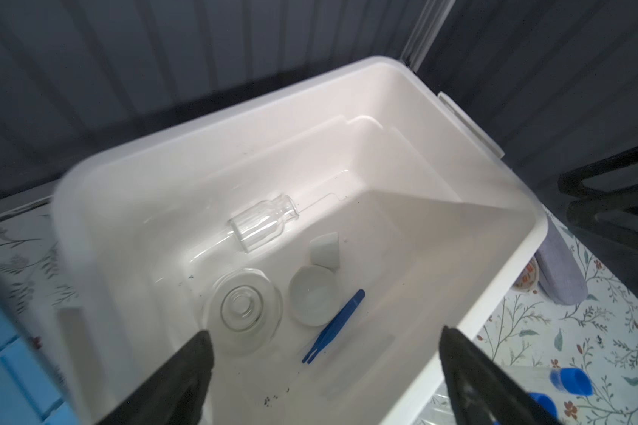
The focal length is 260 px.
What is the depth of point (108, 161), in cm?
16.8
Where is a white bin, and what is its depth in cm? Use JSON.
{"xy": [350, 140], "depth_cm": 36.3}
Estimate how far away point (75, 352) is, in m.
0.141
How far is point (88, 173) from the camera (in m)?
0.163
